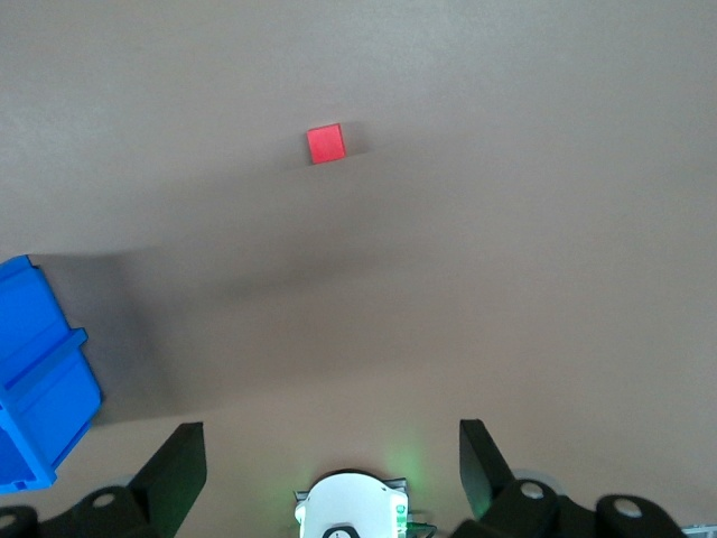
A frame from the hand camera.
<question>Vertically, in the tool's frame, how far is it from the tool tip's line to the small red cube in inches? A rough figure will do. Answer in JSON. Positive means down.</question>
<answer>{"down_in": -6}</answer>
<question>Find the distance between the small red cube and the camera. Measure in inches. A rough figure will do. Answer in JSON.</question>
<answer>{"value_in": 18}</answer>
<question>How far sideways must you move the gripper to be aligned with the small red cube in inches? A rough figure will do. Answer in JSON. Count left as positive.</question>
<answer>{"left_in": 1}</answer>
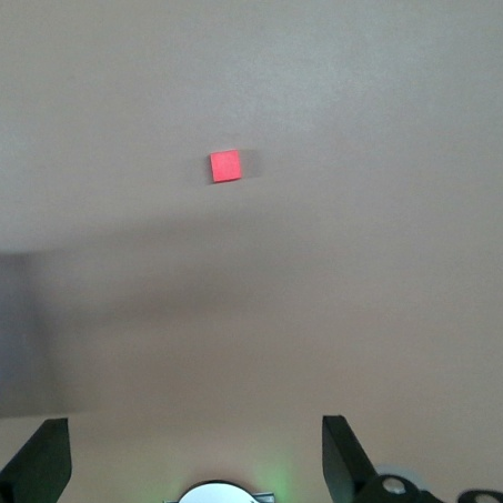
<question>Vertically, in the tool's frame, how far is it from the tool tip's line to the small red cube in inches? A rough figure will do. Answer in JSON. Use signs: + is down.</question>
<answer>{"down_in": -6}</answer>
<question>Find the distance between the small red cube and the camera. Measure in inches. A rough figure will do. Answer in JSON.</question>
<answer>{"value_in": 21}</answer>
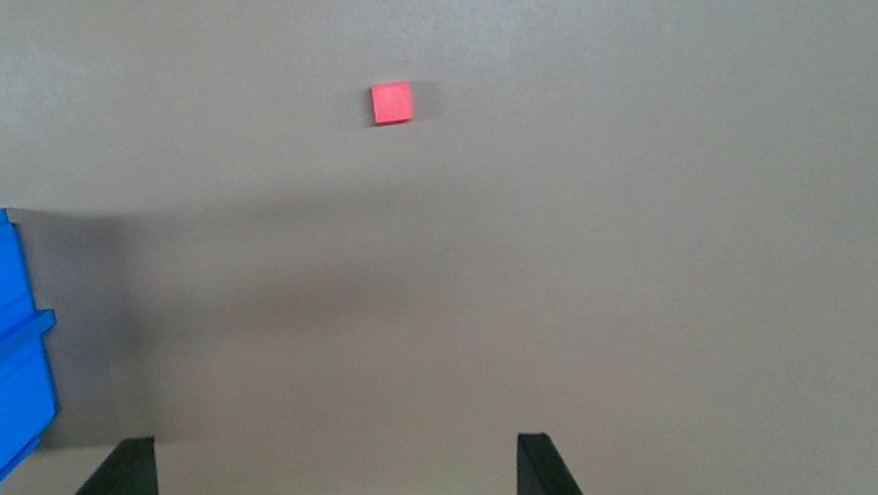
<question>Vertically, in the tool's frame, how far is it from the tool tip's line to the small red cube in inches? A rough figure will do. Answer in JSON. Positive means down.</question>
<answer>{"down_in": -5}</answer>
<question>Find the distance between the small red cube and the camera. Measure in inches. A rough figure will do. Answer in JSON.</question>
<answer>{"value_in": 22}</answer>
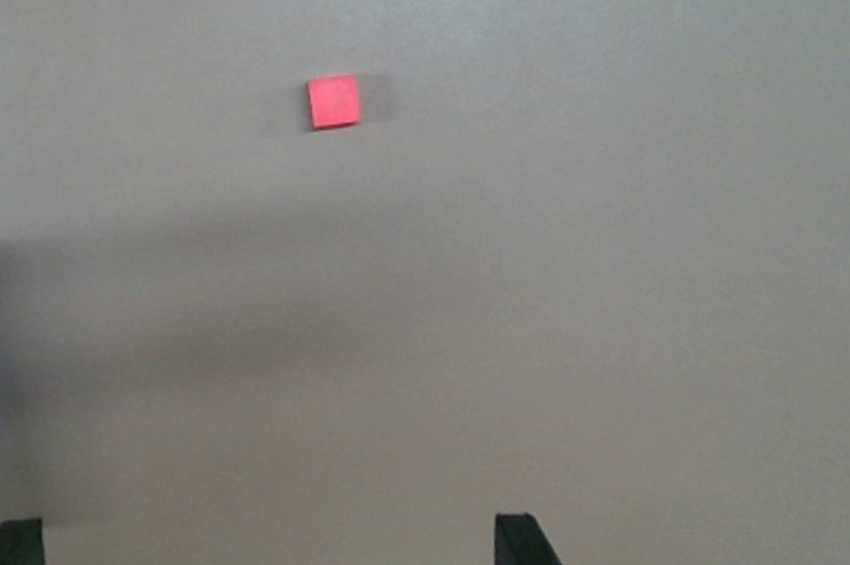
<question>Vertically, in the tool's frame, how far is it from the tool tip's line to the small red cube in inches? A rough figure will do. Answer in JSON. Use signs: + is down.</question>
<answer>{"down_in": -5}</answer>
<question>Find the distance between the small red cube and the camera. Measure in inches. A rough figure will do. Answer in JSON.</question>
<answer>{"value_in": 22}</answer>
